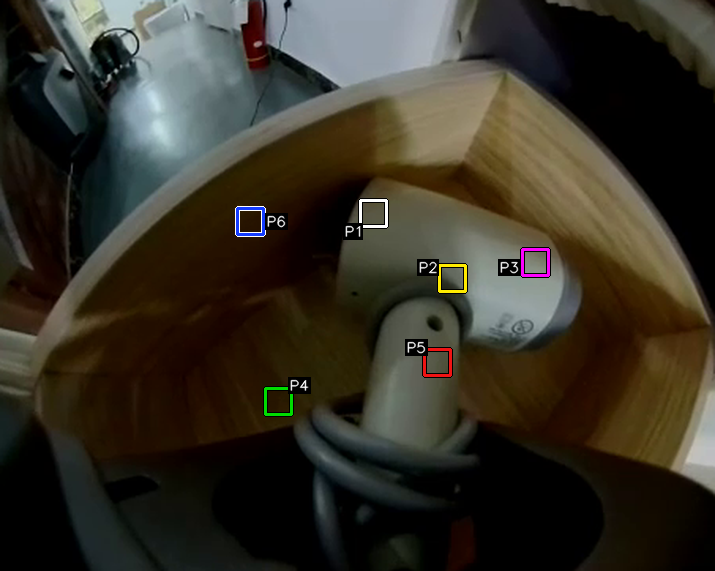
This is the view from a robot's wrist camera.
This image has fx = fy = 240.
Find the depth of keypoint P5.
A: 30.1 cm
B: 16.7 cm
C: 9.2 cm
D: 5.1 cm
C: 9.2 cm
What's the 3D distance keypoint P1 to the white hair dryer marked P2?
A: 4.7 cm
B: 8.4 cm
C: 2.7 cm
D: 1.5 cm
A: 4.7 cm
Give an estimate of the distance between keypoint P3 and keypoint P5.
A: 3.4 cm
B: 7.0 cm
B: 7.0 cm
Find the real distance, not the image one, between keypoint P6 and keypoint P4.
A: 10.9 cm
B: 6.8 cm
A: 10.9 cm
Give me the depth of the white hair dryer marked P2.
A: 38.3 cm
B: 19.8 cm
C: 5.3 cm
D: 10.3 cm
D: 10.3 cm
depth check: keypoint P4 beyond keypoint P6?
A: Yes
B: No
A: Yes
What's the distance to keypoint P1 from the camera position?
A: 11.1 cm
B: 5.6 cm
A: 11.1 cm
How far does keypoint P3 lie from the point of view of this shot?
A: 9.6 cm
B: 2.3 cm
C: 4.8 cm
A: 9.6 cm
